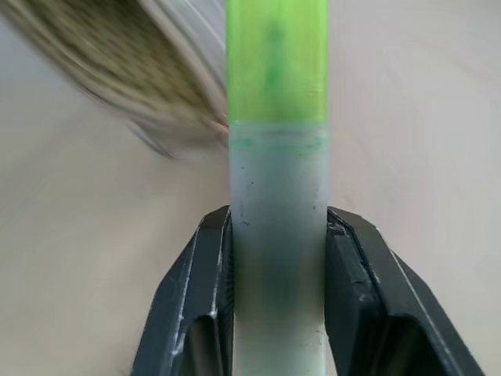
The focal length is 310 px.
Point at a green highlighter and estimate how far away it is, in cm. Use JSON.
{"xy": [275, 117], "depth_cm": 7.1}
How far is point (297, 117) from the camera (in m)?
0.071
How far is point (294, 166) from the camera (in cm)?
7.3
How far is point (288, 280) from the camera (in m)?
0.076
